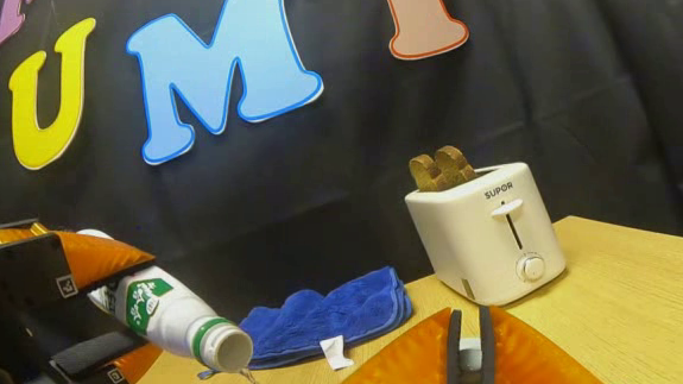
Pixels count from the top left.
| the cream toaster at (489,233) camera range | 0.367 m |
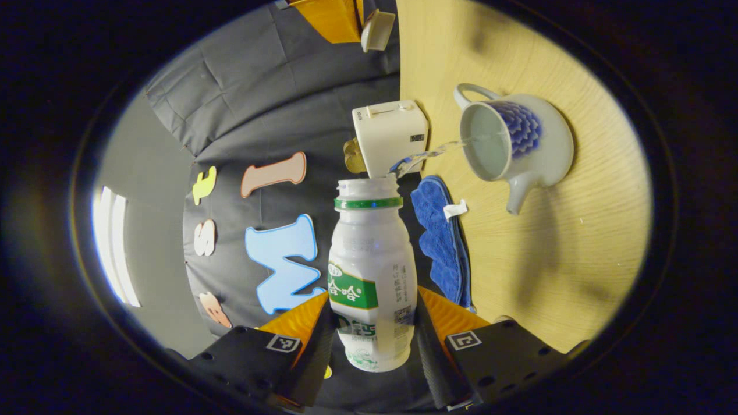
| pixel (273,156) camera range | 0.686 m |
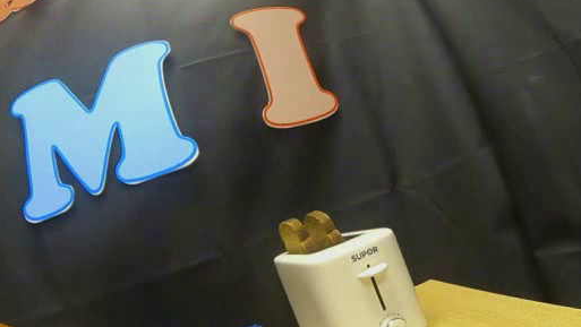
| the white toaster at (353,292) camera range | 0.360 m |
